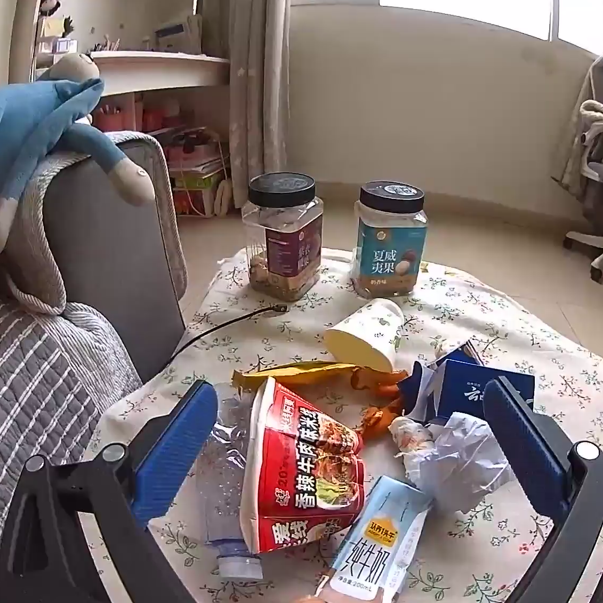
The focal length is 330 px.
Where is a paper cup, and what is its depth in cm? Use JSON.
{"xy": [364, 339], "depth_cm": 34.9}
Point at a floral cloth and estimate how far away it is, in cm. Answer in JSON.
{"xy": [471, 560], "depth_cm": 18.9}
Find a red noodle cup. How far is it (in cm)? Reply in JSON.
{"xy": [302, 493], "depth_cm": 18.8}
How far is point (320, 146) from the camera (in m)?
1.537
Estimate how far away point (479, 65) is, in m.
1.224
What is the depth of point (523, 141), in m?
1.393
